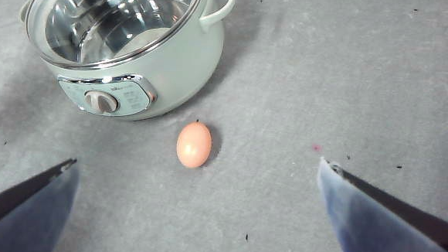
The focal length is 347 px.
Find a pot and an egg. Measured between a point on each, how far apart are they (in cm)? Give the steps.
Pot: at (178, 71), depth ≈ 41.5 cm
Egg: at (194, 144), depth ≈ 41.3 cm
Difference across the image ≈ 8.9 cm
Depth difference = 41.5 − 41.3 = 0.2 cm
Straight-line distance = √(difference across the image² + depth difference²) = √(8.9² + 0.2²) = 8.9 cm
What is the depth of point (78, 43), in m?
0.495
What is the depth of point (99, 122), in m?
0.508
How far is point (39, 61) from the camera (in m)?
0.606
